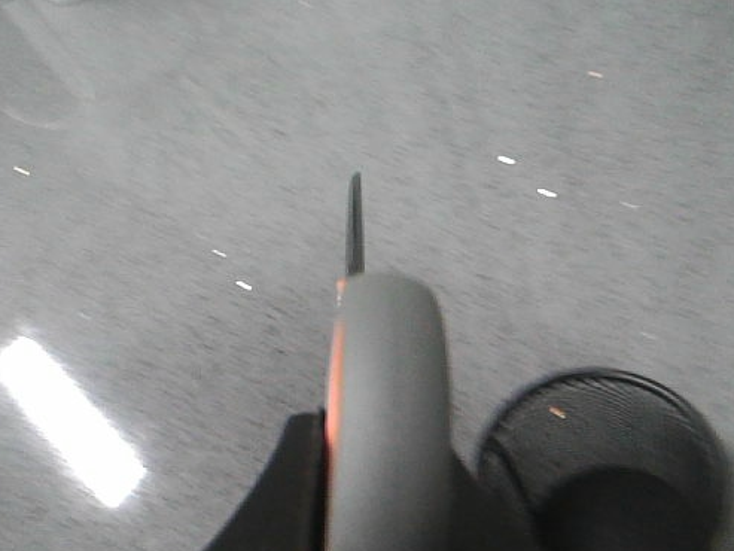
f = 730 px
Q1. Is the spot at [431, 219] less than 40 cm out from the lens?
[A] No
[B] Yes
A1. A

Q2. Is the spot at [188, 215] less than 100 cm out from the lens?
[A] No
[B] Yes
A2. B

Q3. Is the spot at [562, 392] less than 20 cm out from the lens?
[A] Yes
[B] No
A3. B

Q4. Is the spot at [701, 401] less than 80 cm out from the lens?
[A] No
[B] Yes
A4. B

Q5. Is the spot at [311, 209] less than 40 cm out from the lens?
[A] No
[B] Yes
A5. A

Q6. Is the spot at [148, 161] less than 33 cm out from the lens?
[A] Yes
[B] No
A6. B

